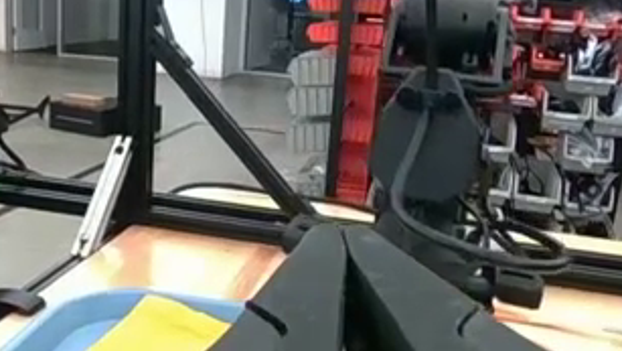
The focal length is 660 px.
Input: Pick the farther one: the spot at pixel x=221, y=216 or the spot at pixel x=75, y=289.
Output: the spot at pixel x=221, y=216
Input: Pick the farther one: the spot at pixel x=246, y=21 or the spot at pixel x=367, y=98.
Output: the spot at pixel x=246, y=21
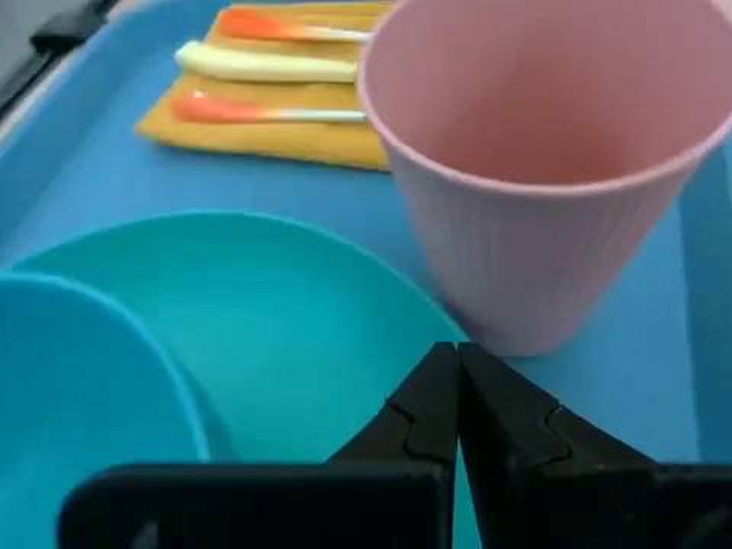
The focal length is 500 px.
Input: Pick the farther one: the spot at pixel x=154, y=99 or the spot at pixel x=359, y=415.
Output: the spot at pixel x=154, y=99
Input: Pick the farther one: the spot at pixel x=243, y=337 or the spot at pixel x=173, y=48.
Output: the spot at pixel x=173, y=48
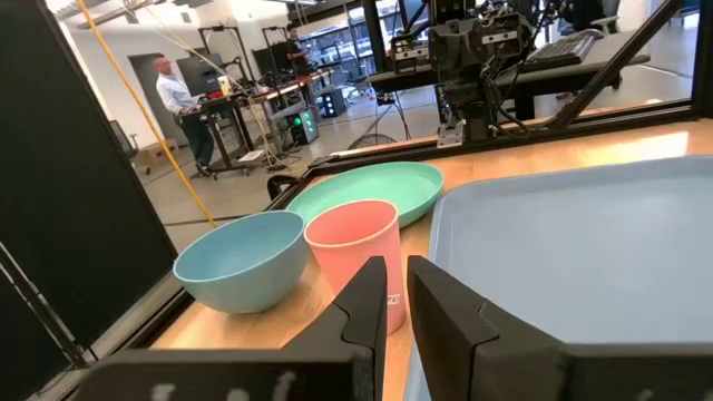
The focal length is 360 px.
Input: Pick the farther one: the spot at pixel x=30, y=26 or the spot at pixel x=228, y=130.
Output: the spot at pixel x=228, y=130
Input: Pick the farther one: the spot at pixel x=300, y=138 or the spot at pixel x=691, y=219.
Output: the spot at pixel x=300, y=138
